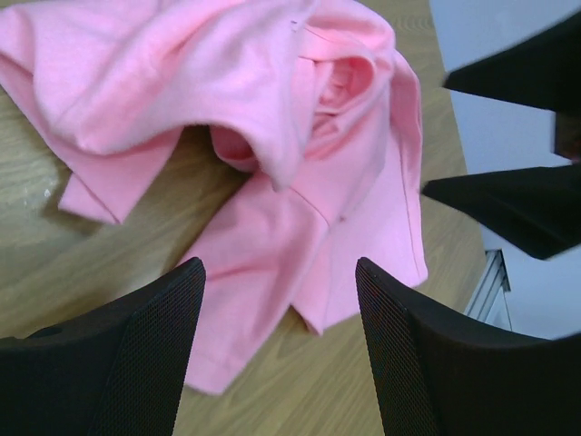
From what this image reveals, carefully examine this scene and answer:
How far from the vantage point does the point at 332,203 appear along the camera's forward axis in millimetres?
221

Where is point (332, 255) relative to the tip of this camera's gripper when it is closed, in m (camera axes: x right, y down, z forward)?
(0.039, 0.011, 0.153)

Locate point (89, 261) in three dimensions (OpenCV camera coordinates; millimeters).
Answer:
(-96, 18, 165)

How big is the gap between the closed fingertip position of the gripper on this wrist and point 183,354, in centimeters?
5.1

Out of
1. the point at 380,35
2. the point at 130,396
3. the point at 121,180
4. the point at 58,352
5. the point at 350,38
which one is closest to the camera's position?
the point at 58,352

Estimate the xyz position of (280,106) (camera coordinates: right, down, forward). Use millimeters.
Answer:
(-6, -57, 174)

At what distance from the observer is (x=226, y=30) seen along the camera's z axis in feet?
0.565

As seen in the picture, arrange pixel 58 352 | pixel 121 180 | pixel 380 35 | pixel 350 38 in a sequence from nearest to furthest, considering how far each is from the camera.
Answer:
pixel 58 352 < pixel 121 180 < pixel 350 38 < pixel 380 35

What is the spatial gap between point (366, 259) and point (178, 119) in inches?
3.81

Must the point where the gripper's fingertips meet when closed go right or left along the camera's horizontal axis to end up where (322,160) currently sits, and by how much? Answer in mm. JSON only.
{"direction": "right", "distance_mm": 24}

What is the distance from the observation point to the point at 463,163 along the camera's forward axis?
58.0cm

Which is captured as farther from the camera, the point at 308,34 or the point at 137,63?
the point at 308,34

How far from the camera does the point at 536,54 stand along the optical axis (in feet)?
0.734

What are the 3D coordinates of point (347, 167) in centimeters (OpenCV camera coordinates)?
(3.5, -3.6, 22.8)

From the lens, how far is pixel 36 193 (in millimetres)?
152

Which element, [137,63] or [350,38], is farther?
[350,38]

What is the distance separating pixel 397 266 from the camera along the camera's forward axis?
385mm

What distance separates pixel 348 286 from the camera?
12.43 inches

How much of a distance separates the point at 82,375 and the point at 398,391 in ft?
0.242

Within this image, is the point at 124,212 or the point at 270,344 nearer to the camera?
the point at 124,212

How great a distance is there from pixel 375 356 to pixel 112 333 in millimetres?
81

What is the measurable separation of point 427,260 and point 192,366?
339 millimetres

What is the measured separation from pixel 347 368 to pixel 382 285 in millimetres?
224

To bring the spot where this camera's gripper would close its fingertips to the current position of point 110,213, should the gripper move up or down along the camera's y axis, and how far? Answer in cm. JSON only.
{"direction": "up", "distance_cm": 2.1}

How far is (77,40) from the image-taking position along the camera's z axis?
15.7 cm

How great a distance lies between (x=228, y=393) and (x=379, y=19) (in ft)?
0.900

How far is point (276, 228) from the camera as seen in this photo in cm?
20.9
